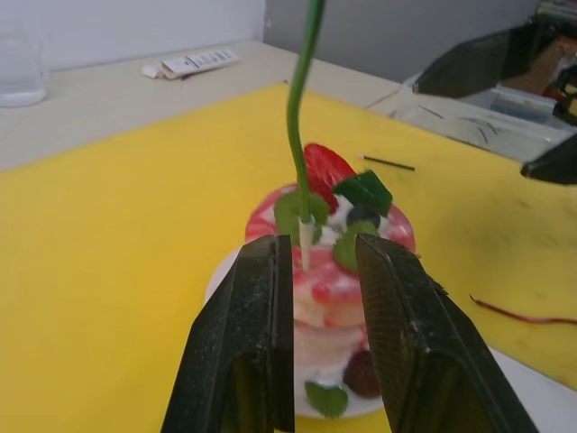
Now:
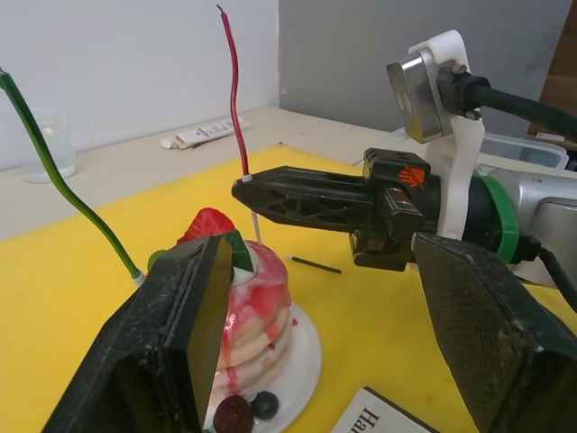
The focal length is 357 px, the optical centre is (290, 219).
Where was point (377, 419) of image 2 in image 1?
hidden
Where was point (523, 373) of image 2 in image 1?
on the gripper
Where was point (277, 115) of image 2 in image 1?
[264, 51]
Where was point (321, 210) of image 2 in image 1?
moved
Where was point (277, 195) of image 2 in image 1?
moved
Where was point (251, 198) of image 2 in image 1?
moved
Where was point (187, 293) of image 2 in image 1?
on the gripper
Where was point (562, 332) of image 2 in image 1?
on the gripper
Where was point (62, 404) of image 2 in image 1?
on the gripper
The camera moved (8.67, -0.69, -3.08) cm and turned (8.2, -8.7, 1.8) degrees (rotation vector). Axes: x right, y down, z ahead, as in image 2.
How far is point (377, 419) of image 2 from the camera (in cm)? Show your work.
Match in image 1: hidden, so can't triangulate
Depth ≈ 18.3 cm
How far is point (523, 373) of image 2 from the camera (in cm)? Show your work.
Match in image 1: it moves with the camera, so can't triangulate
Depth ≈ 5.5 cm
